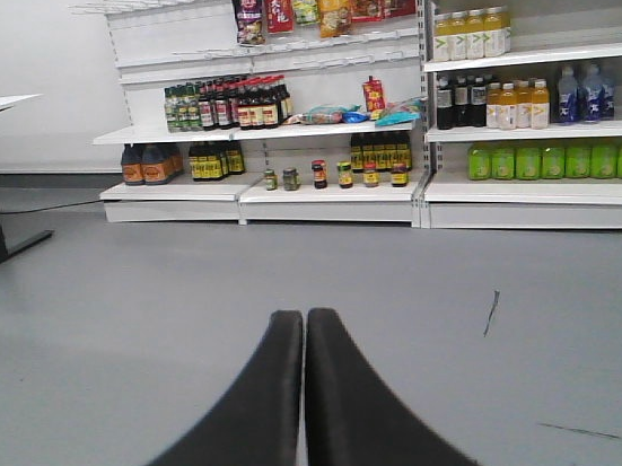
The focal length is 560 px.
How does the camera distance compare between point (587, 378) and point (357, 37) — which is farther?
point (357, 37)

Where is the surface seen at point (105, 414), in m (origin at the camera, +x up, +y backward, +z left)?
(-0.506, -1.582, 0.573)

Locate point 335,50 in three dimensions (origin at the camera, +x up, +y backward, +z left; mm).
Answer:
(896, -2711, -121)

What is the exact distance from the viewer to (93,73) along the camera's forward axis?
10.854 feet

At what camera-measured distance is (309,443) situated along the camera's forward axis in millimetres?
110

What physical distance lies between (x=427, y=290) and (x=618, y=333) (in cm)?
59.3

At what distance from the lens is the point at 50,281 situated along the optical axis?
8.083 ft

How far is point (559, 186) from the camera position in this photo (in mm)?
2342

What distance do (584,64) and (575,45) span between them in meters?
0.155

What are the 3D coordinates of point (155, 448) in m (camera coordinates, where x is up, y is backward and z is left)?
(-0.544, -1.437, 0.393)

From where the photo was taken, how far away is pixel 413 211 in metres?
2.480

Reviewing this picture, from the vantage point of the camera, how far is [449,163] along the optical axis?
8.939 feet

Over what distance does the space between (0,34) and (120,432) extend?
2975 mm

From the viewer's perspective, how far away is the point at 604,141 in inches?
90.76

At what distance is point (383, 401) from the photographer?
0.275ft

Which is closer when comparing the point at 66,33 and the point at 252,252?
the point at 252,252

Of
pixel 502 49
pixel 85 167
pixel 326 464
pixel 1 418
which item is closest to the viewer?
pixel 326 464

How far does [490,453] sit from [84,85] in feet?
10.073

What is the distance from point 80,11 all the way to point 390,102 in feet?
6.102

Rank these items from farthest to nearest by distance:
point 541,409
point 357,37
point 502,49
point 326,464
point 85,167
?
point 85,167 > point 357,37 > point 502,49 > point 541,409 > point 326,464

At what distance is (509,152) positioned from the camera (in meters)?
2.409

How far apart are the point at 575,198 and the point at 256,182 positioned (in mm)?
1519

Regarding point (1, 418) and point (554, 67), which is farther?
point (554, 67)
